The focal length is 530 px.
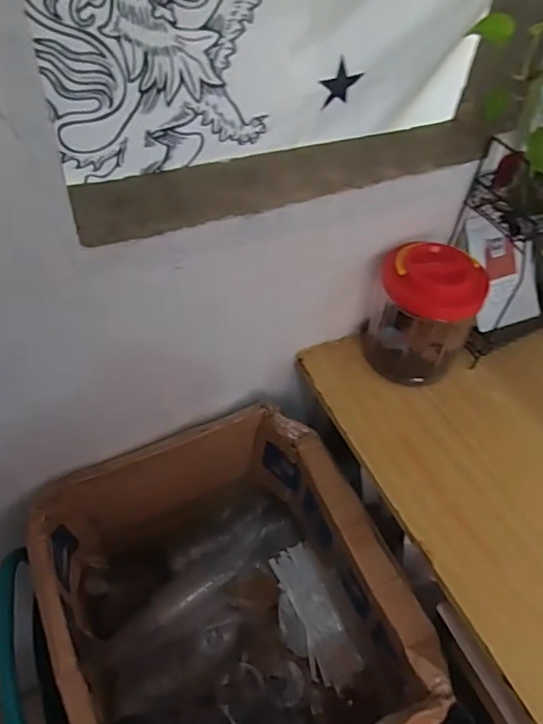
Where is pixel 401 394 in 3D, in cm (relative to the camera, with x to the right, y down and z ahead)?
(19.4, 4.8, 79.7)

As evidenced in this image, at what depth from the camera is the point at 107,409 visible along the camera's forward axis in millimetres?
700

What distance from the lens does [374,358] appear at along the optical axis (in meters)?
0.809

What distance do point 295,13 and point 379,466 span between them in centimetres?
54.7

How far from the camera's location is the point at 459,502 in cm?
68.8

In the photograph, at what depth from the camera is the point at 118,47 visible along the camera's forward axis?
538 millimetres

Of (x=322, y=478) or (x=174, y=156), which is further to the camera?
(x=322, y=478)

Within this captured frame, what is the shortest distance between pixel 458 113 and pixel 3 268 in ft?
2.183

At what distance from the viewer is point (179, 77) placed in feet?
1.892

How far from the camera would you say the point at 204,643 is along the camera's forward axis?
936 mm

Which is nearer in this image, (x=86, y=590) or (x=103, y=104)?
(x=103, y=104)

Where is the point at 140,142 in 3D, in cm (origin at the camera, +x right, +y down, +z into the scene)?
(-14.7, -24.7, 60.0)

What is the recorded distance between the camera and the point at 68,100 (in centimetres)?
54.2

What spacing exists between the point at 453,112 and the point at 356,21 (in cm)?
24.4

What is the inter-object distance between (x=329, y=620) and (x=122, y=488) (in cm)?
45.7

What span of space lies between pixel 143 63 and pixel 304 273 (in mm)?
307

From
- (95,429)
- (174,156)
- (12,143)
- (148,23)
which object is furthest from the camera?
(95,429)

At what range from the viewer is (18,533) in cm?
75.5

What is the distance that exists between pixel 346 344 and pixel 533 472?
32.3cm

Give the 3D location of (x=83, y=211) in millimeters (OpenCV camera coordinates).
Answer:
(-199, -159, 564)

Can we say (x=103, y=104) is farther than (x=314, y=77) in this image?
No

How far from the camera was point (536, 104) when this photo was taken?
65.6 centimetres

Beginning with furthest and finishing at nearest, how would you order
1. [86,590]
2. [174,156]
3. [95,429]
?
[86,590] → [95,429] → [174,156]
